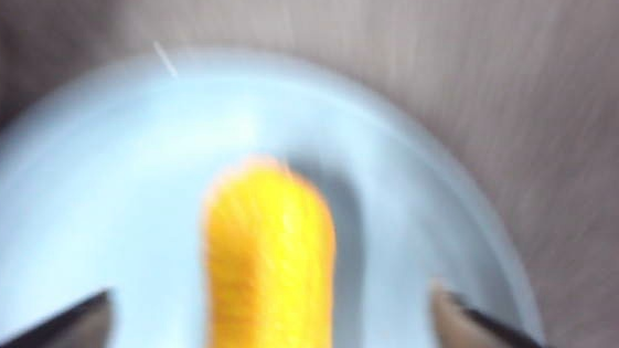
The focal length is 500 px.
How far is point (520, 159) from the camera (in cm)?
17.3
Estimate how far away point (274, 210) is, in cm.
14.4
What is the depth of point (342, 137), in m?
0.170
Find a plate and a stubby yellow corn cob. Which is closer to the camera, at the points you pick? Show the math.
Plate: pixel (81, 203), depth ≈ 18.5 cm
Stubby yellow corn cob: pixel (269, 229), depth ≈ 14.3 cm
Depths: 14.3 < 18.5
Answer: stubby yellow corn cob
